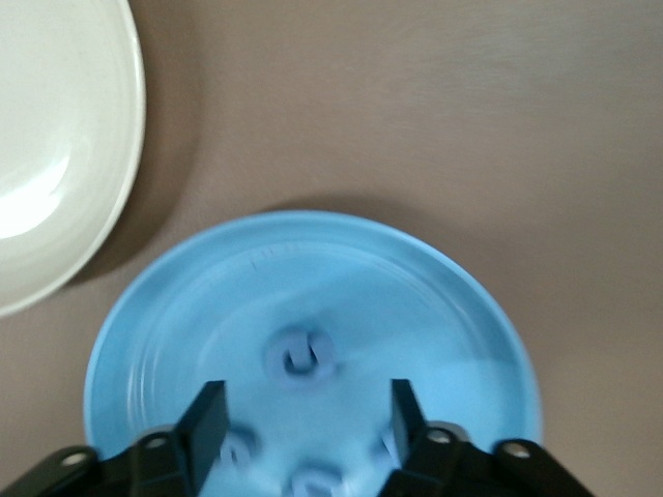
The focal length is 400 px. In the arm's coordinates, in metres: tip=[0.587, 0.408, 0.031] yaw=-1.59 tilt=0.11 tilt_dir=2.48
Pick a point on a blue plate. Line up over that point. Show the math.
Blue plate: pixel (305, 310)
Spot straight below the gripper: (314, 364)
Offset right in the image ≈ -0.004 m
Offset up in the image ≈ 0.026 m
Image right, in the arm's axes = (cos(yaw), sin(yaw)) = (cos(-1.59), sin(-1.59)) = (-0.019, -1.000)
Image up, in the arm's axes = (-sin(yaw), cos(yaw)) = (1.000, -0.019)
Move = offset right × image right + offset up × image up = -0.004 × (-0.019, -1.000) + 0.026 × (1.000, -0.019) = (0.026, 0.004) m
Goal = tip + move = (0.587, 0.408) + (0.026, 0.004) = (0.613, 0.412) m
Distance to move = √(0.026² + 0.004²) = 0.026 m
Lined up before moving (within 0.02 m)? 0.026 ≥ 0.02, so no
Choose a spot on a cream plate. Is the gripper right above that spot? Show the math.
Cream plate: pixel (73, 82)
Spot straight below the gripper: (314, 364)
Offset right in the image ≈ -0.100 m
Offset up in the image ≈ 0.128 m
Image right, in the arm's axes = (cos(yaw), sin(yaw)) = (cos(-1.59), sin(-1.59)) = (-0.019, -1.000)
Image up, in the arm's axes = (-sin(yaw), cos(yaw)) = (1.000, -0.019)
Move = offset right × image right + offset up × image up = -0.100 × (-0.019, -1.000) + 0.128 × (1.000, -0.019) = (0.130, 0.098) m
Goal = tip + move = (0.587, 0.408) + (0.130, 0.098) = (0.717, 0.506) m
Distance to move = √(0.130² + 0.098²) = 0.163 m
Lined up (within 0.02 m)? 0.163 ≥ 0.02, so no
